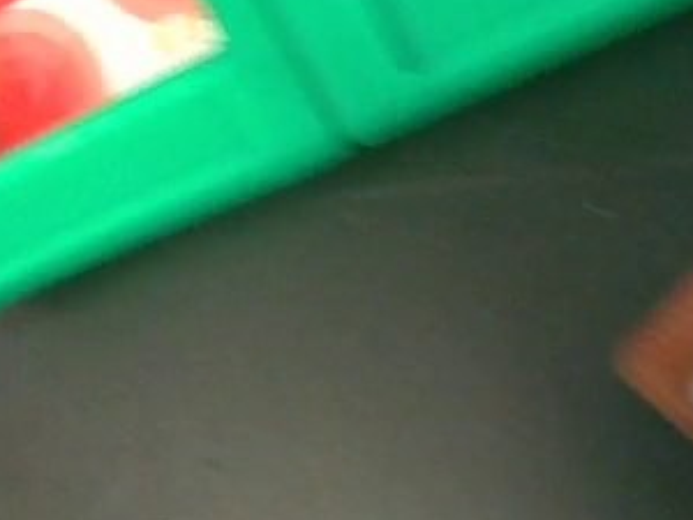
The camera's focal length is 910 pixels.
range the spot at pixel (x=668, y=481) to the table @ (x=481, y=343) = 4.2 centimetres
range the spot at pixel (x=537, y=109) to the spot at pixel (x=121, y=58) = 9.7 centimetres
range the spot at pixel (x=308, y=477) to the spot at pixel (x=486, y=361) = 4.4 centimetres
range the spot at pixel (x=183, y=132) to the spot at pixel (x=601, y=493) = 10.2 centimetres
